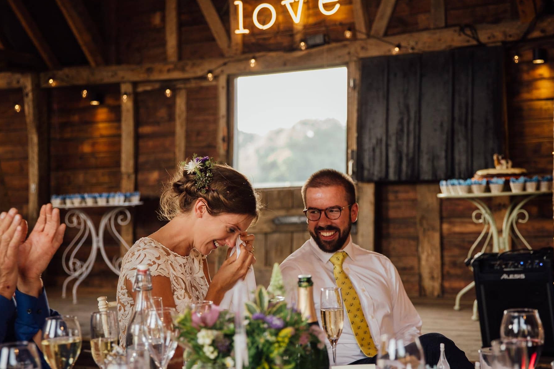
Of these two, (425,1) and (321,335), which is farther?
(425,1)

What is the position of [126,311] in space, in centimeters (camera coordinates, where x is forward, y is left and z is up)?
(216, 51, -43)

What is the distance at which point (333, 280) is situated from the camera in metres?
2.75

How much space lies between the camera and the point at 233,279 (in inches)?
90.1

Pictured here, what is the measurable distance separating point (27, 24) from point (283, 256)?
4095 millimetres

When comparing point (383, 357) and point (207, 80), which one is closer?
point (383, 357)

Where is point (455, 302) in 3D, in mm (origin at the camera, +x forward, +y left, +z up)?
(6188, -1737, -1149)

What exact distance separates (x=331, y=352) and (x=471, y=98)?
13.9 feet

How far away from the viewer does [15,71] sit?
26.1ft

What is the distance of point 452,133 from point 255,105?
225 centimetres

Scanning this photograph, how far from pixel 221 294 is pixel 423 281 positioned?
4470 mm

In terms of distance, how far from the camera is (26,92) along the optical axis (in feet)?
25.8

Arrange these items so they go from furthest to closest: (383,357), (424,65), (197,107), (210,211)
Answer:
(197,107) → (424,65) → (210,211) → (383,357)

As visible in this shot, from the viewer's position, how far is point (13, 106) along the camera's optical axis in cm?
838

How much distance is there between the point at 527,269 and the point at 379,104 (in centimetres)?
264

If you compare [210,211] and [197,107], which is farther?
[197,107]

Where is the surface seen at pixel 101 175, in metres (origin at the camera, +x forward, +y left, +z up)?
(7.92, 2.17, 0.12)

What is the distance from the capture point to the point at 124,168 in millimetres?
7652

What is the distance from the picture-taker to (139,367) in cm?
111

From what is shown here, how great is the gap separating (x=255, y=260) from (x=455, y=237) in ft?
14.3

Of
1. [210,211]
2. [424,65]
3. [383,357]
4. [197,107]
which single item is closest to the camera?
[383,357]

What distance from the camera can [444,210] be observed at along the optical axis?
6.37m

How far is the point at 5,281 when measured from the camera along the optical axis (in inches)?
63.3
